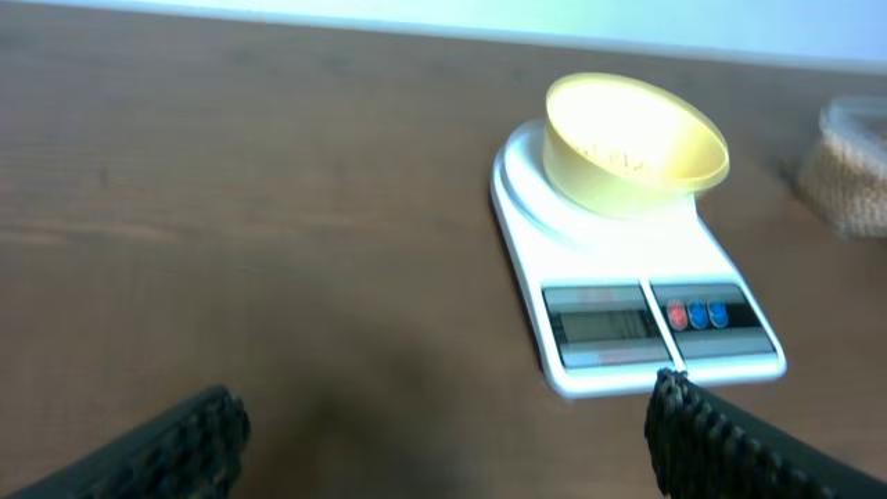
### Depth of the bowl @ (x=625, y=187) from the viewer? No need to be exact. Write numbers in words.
Twenty-five centimetres.

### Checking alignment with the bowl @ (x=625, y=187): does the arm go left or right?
Right.

